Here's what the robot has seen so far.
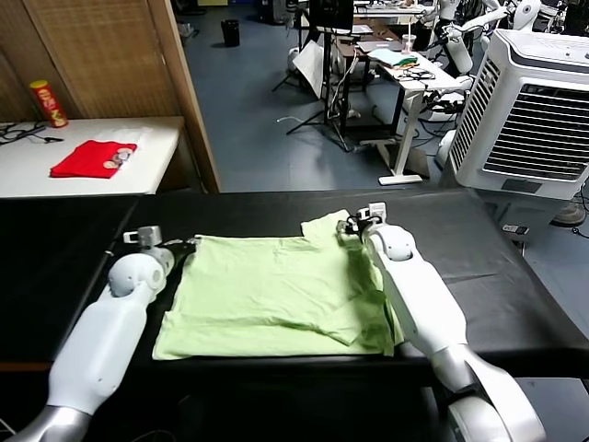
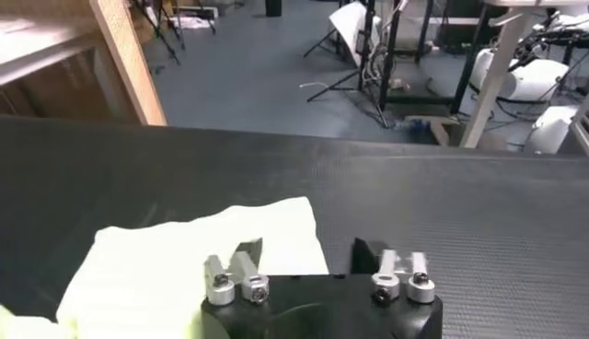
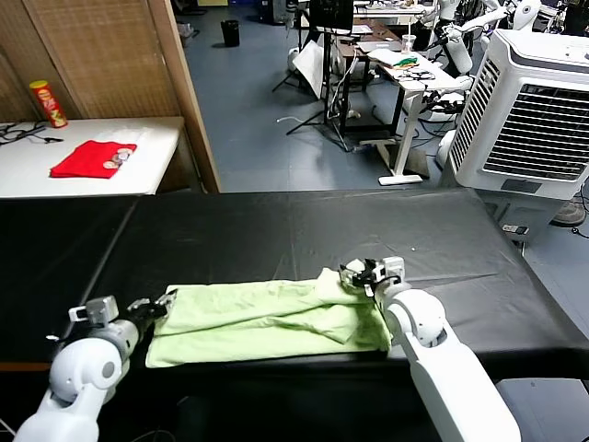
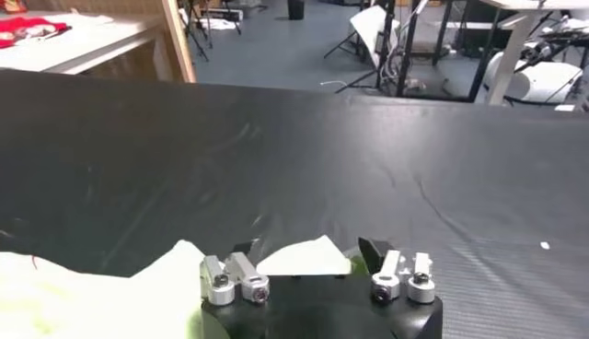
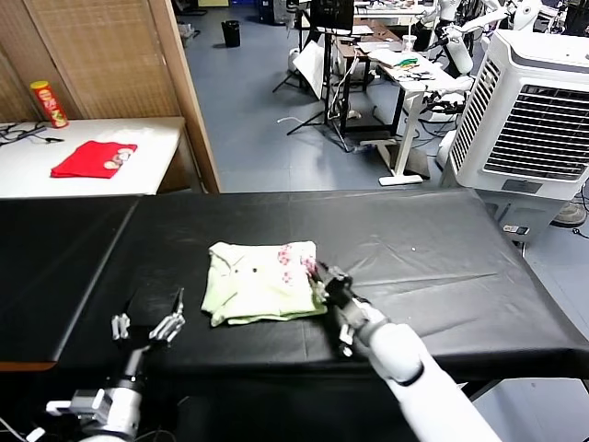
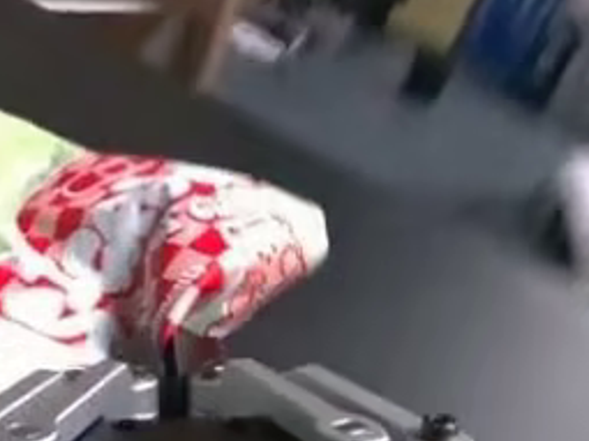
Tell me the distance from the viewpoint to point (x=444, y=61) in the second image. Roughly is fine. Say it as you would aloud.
two hundred eighty-five centimetres

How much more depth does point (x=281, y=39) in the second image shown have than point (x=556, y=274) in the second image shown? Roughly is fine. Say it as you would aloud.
three hundred thirty-one centimetres

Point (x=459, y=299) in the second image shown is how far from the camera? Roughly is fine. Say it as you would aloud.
nineteen centimetres

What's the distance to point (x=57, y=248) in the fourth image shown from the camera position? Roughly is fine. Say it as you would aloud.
twenty-five centimetres

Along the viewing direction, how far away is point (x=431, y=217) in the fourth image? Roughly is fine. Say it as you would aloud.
twenty-seven centimetres

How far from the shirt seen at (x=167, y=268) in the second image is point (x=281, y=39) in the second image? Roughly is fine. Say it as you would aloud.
three hundred sixty-six centimetres

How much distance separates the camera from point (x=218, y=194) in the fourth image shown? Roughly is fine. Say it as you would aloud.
thirty centimetres

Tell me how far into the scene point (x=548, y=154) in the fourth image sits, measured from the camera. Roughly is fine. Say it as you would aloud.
thirty-four centimetres

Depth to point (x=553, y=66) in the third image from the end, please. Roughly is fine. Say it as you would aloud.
two hundred seven centimetres

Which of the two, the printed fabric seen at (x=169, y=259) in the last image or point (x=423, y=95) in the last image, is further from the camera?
point (x=423, y=95) in the last image

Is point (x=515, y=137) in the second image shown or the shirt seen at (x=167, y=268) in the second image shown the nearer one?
the shirt seen at (x=167, y=268) in the second image shown

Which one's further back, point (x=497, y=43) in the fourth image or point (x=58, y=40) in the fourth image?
point (x=497, y=43) in the fourth image

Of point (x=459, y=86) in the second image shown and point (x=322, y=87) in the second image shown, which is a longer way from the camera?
point (x=322, y=87) in the second image shown

